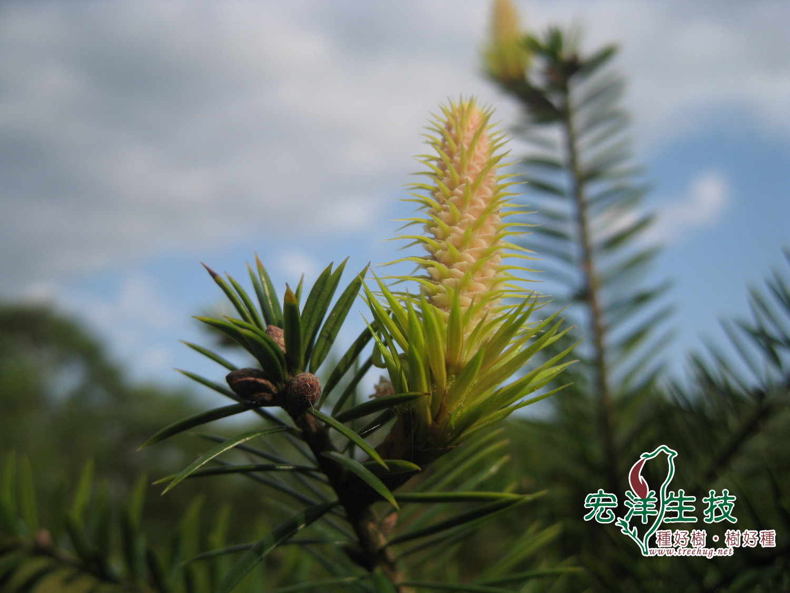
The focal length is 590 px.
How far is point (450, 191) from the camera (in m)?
0.14
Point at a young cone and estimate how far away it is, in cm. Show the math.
Pixel: (459, 298)
Edges: (440, 453), (472, 99)
Apparent size = √((472 − 440)² + (453 − 99)²) = 355 px
Real size ≈ 8.0 cm
Depth = focal length × real size / apparent size = 590 × 8.0 / 355 = 13.3 cm
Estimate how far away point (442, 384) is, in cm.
12.8
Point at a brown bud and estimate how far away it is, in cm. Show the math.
Pixel: (253, 387)
Edges: (227, 373), (278, 400)
Apparent size = √((278 − 227)² + (400 − 373)²) = 58 px
Real size ≈ 1.2 cm
Depth = focal length × real size / apparent size = 590 × 1.2 / 58 = 12.2 cm
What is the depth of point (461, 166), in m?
0.14
